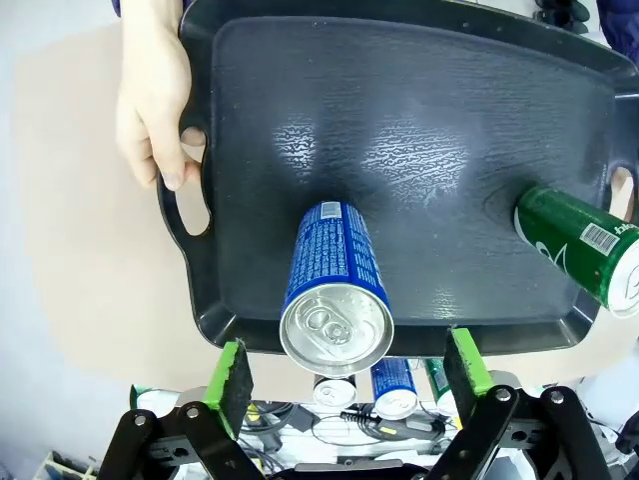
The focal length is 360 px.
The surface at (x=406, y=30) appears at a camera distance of 279 mm.
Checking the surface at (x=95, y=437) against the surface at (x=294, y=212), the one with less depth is the surface at (x=294, y=212).
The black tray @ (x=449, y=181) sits 338 mm from the camera.
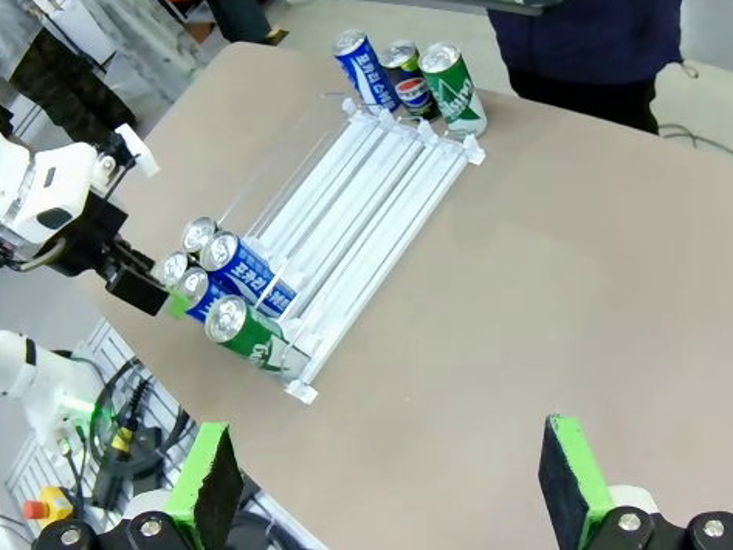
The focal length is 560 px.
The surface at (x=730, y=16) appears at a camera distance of 1663 mm.
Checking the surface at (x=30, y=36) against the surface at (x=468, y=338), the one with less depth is the surface at (x=468, y=338).
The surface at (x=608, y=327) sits 535 mm from the camera.
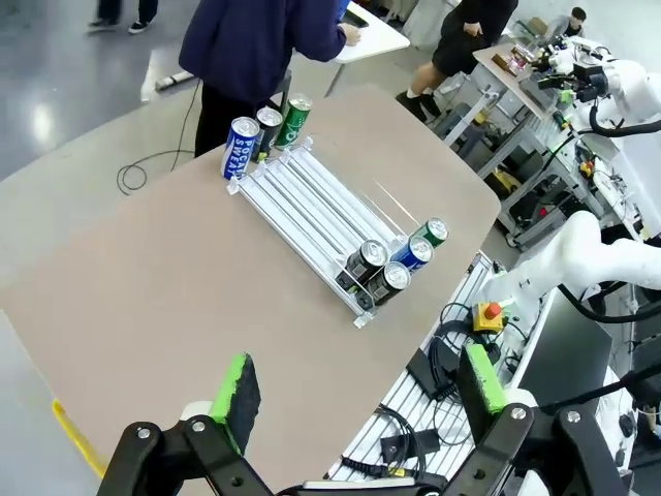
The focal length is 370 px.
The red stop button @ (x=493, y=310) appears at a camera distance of 927 mm.
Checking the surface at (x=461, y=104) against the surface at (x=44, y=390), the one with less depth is the surface at (x=44, y=390).
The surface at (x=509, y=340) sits 1023 mm from the camera.
